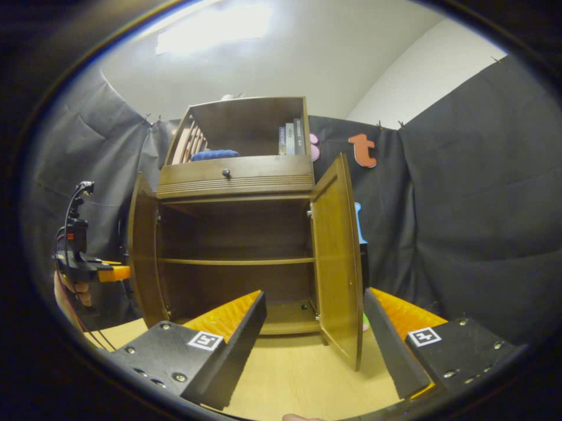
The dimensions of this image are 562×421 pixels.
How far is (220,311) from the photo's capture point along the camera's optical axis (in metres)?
0.12

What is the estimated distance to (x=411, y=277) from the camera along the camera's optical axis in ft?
2.63

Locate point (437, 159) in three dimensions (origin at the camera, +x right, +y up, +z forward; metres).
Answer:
(0.885, 0.356, 0.768)

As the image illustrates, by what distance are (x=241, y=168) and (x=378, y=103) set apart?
2.04m

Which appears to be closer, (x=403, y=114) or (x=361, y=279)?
(x=361, y=279)

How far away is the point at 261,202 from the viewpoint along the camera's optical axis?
621 mm

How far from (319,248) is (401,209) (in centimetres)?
73.9

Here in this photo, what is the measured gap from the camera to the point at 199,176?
1.928 feet

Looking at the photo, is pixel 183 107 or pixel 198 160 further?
pixel 183 107

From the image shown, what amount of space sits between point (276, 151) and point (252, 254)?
2.130 feet

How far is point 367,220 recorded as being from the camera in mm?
906

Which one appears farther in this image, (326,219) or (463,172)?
(463,172)

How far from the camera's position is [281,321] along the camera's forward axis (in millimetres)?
585

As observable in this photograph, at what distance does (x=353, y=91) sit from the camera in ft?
6.56

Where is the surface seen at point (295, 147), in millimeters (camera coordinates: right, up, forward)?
(53, 299, 744)

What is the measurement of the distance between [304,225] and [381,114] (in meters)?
1.70

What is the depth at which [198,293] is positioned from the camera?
2.439 feet
